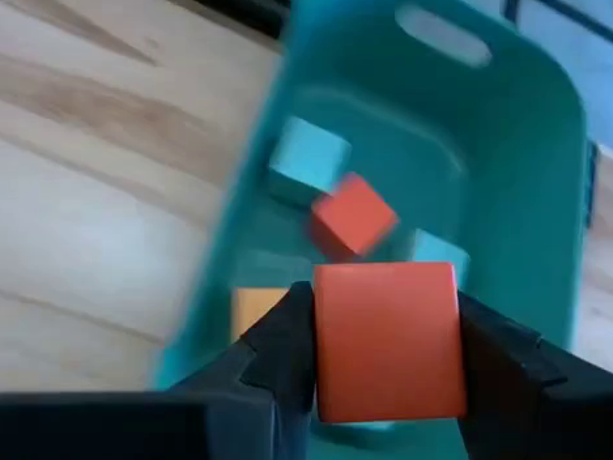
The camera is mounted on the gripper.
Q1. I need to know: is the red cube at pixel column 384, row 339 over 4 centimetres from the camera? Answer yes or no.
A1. yes

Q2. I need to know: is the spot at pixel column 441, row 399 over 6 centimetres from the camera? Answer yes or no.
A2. yes

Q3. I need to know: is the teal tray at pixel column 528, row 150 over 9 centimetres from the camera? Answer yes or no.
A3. yes

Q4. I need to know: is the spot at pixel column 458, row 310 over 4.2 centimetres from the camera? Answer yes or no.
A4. yes

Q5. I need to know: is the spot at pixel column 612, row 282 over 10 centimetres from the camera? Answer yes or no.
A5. yes

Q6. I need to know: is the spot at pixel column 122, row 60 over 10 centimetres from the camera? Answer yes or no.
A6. yes

